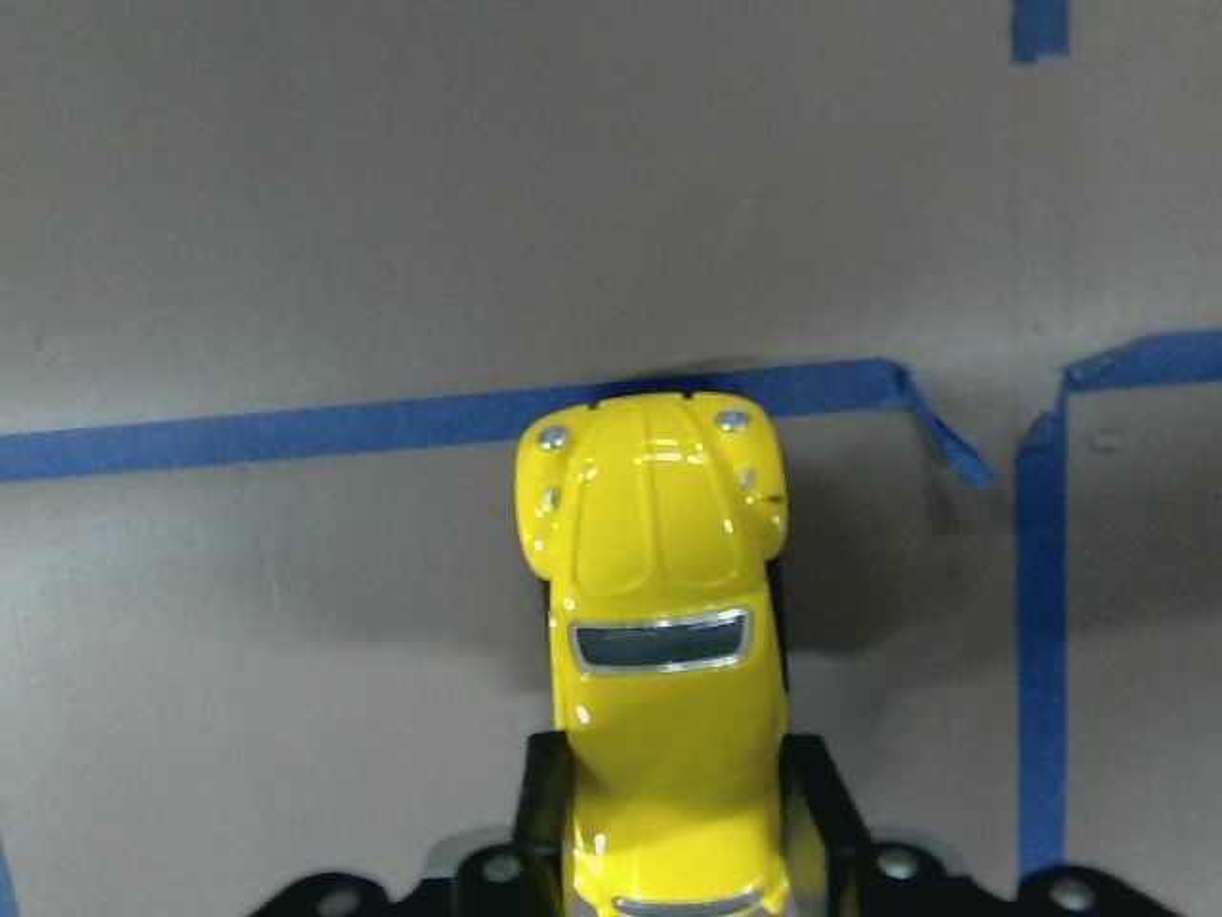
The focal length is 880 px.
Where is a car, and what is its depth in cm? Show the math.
Pixel: (652, 501)
Endpoints: (550, 654), (781, 654)
Size in the image = 781 - 550 = 231 px
True size ≈ 4.0 cm
Depth = focal length · true size / size in the image = 880 · 4.0 / 231 = 15.2 cm
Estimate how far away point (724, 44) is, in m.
0.16
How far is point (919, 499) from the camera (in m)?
0.18
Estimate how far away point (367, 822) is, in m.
0.20
